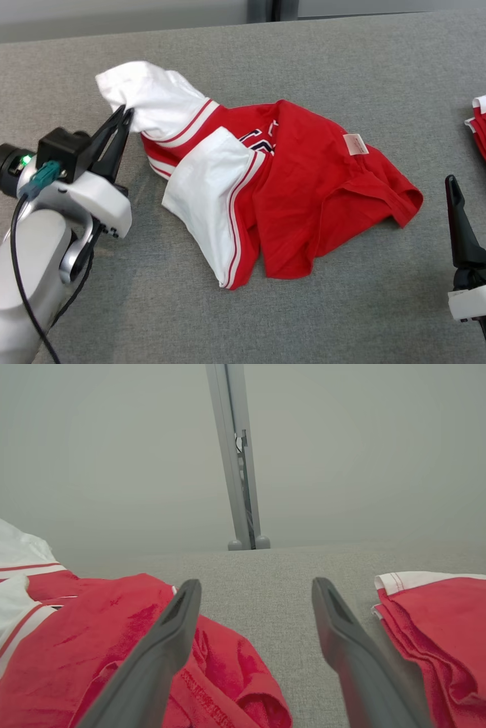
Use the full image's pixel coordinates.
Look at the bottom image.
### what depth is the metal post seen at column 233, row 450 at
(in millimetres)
I'd say 642 millimetres.

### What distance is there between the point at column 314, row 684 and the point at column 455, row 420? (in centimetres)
approx 63.8 centimetres

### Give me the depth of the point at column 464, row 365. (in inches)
Approximately 20.2 inches.

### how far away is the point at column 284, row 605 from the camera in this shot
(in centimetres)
Somewhere near 29.2 centimetres.

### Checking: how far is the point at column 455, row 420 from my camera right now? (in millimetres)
560 millimetres.

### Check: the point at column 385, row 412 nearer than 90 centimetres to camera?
Yes.

